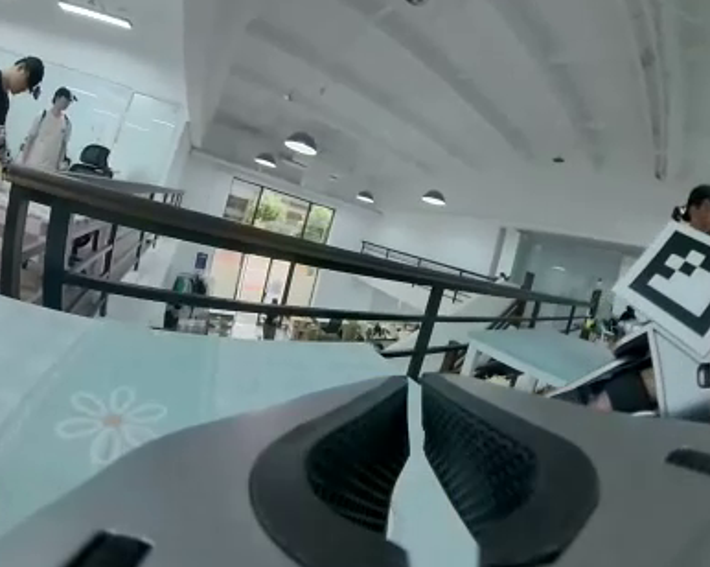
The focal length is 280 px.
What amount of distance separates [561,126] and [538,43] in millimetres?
1772

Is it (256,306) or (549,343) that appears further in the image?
(549,343)

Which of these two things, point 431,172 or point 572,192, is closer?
point 572,192

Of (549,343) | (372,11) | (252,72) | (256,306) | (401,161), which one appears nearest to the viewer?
(256,306)

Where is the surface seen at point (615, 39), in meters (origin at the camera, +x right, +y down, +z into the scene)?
(2.394, -2.313, 1.257)

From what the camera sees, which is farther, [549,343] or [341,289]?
[341,289]

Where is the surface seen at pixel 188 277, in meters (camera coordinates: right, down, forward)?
(-3.907, -0.069, 6.264)

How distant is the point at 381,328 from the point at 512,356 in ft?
17.554

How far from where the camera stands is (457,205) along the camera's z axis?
584.3 cm

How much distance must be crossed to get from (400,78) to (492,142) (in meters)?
2.217

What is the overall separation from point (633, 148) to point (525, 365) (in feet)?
15.309

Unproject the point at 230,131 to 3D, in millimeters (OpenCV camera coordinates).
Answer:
(-2997, -3369, 5725)

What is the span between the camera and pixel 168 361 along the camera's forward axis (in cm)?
50.1

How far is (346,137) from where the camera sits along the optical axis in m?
5.859

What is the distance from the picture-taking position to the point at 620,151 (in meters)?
2.918

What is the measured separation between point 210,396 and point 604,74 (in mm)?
4124

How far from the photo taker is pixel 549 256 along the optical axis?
5.000 meters

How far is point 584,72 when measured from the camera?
190.9cm

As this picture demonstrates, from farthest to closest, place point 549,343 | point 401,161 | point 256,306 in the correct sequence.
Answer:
1. point 401,161
2. point 549,343
3. point 256,306

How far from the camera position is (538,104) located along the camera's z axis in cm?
284.2

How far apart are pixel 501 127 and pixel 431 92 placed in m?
1.349

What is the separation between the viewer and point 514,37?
1.937 metres

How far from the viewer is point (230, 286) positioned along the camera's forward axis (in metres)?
6.644
